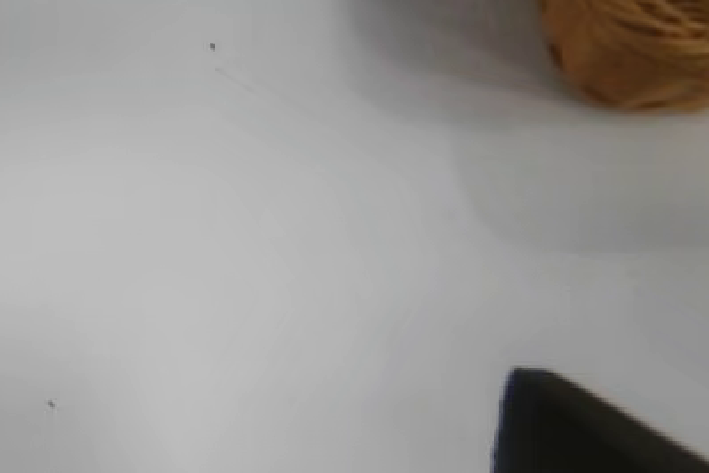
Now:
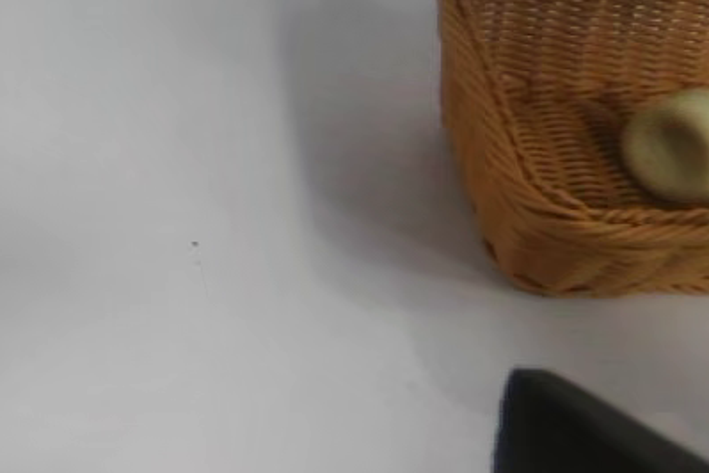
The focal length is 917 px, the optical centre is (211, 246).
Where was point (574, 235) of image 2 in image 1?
[668, 55]
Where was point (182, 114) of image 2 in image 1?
out of view
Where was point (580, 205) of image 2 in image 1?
[681, 18]
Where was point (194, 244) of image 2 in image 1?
[212, 43]
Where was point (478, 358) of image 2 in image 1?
[530, 182]
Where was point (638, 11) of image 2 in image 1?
out of view
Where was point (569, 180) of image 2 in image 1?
out of view
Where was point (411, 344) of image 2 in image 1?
[455, 165]
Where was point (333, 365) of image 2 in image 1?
[366, 190]
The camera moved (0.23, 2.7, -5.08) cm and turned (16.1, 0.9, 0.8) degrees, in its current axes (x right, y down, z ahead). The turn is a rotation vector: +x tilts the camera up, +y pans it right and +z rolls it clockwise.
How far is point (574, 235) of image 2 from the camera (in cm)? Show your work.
In image 1: (668, 55)
Lens distortion: small
With the camera's turn undone = (668, 55) rotated by (-16.1, -0.9, -0.8) degrees = (641, 310)
Shift in y = 310 - 235 = 75 px
Pixels from centre = 310 - 246 = 64 px
Depth = (focal length * move down - pixels from centre * move ahead) / shift = (917 * 2.7 - 64 * (-5.08)) / 75 = (2475.9 - (-325.12)) / 75 = 2801.02 / 75 = 37.3 cm
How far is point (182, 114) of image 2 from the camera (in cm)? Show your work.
In image 1: out of view, so can't triangulate
Depth: about 51.3 cm
